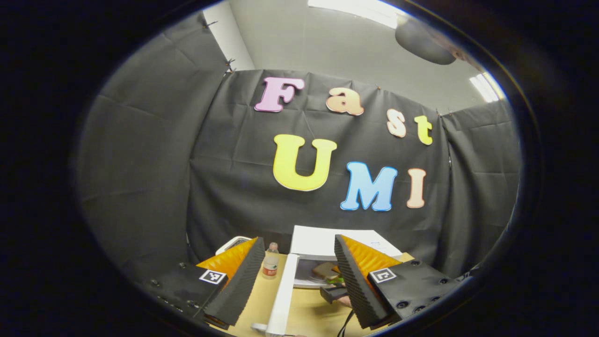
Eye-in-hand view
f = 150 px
farther from lens, point [373, 175] or point [310, 238] ... point [373, 175]
more distant of point [361, 256] / point [412, 250] ... point [412, 250]
point [377, 137] camera distance ... 90 centimetres
distance camera to point [210, 132] ... 79 centimetres
estimated 3D distance, point [210, 132] to point [310, 238] ... 87 centimetres
point [379, 186] camera distance ... 84 centimetres
